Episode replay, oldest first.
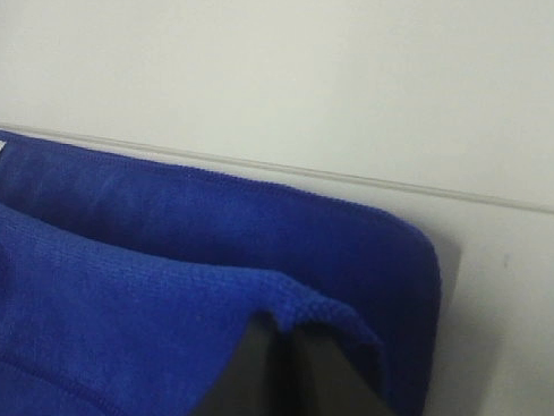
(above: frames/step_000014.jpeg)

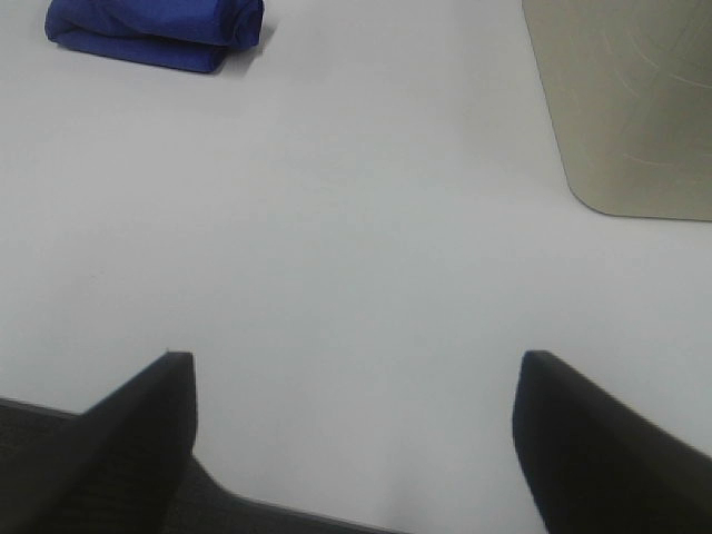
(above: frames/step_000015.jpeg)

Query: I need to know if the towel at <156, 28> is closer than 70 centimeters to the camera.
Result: Yep.
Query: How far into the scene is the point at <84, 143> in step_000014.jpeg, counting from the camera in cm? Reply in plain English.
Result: Approximately 26.5 centimeters.
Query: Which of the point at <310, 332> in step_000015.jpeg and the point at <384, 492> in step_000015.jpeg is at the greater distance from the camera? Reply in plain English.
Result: The point at <310, 332> in step_000015.jpeg.
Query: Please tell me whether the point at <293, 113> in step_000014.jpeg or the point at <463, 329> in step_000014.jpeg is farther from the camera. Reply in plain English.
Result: the point at <293, 113> in step_000014.jpeg
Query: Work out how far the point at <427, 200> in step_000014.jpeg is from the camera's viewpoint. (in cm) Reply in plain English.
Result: It's 18.2 centimeters away.
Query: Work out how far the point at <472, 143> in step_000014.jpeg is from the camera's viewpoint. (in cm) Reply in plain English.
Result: Close to 18.2 centimeters.
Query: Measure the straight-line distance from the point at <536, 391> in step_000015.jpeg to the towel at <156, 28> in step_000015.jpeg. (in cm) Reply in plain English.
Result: roughly 42.8 centimeters
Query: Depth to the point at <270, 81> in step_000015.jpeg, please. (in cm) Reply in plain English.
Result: 47.4 centimeters or so.
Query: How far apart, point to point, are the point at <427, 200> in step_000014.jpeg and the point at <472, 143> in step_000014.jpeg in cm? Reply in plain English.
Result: That's roughly 2.3 centimeters.
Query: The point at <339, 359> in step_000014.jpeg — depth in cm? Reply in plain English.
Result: I'd estimate 9.4 centimeters.
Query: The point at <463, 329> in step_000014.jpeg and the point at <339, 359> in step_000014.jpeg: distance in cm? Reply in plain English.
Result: Around 8.5 centimeters.
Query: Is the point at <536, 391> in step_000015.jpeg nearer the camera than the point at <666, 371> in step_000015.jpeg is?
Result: Yep.
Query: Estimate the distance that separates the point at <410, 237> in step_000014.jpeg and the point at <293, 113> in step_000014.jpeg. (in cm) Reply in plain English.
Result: 7.3 centimeters or so.
